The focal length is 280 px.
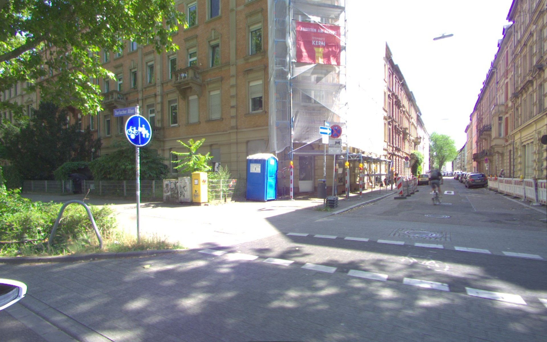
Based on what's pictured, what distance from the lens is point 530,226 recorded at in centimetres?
818

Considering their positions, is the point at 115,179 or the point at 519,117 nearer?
the point at 115,179

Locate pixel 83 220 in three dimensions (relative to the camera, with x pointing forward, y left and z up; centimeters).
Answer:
(571, 388, -86)

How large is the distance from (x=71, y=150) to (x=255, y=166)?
1867 centimetres

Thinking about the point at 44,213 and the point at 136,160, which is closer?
the point at 44,213

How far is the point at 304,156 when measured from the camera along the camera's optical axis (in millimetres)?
17611

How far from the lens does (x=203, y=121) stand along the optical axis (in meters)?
20.5

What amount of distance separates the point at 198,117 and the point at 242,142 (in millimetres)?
4767

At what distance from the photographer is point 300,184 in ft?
57.7

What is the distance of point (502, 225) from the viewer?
27.1 ft

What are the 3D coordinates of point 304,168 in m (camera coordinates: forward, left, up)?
(17.59, -1.90, 0.46)

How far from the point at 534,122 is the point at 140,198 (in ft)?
90.4

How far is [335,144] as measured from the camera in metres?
12.2

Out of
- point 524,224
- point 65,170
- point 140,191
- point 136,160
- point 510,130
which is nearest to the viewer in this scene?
point 524,224

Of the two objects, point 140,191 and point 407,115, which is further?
point 407,115

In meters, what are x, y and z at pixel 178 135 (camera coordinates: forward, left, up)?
(22.00, 7.51, 3.06)

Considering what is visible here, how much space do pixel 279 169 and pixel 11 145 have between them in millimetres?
21886

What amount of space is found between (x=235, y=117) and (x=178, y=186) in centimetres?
767

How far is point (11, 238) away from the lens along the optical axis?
544 centimetres

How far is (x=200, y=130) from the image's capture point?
20710 millimetres

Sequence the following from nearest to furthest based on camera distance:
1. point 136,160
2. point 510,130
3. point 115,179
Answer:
point 136,160 < point 115,179 < point 510,130

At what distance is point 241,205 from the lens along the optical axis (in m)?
12.1

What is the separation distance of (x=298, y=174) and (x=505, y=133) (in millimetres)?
28814
